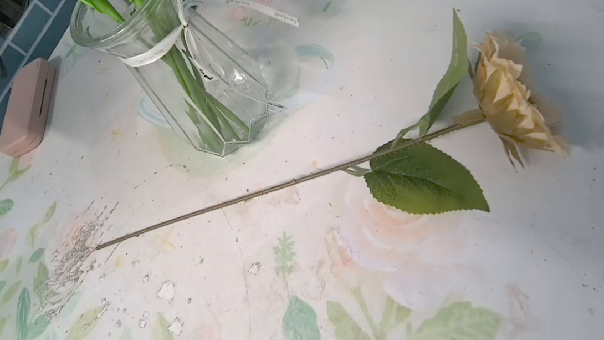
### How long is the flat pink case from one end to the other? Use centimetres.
16.2 centimeters

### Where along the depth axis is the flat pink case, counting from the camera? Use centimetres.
59.7 centimeters

